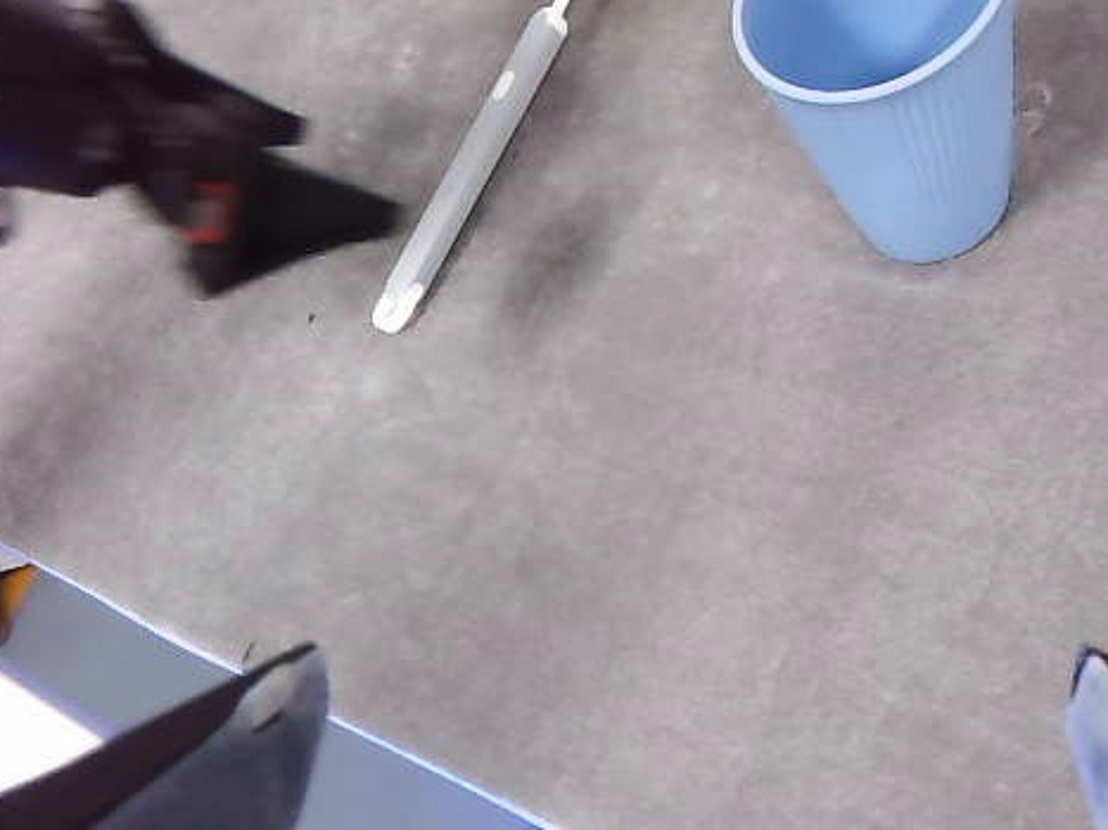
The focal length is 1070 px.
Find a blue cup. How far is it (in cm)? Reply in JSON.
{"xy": [871, 5], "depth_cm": 35.2}
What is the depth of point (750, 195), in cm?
43.0
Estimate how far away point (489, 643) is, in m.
0.395
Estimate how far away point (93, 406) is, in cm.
52.7
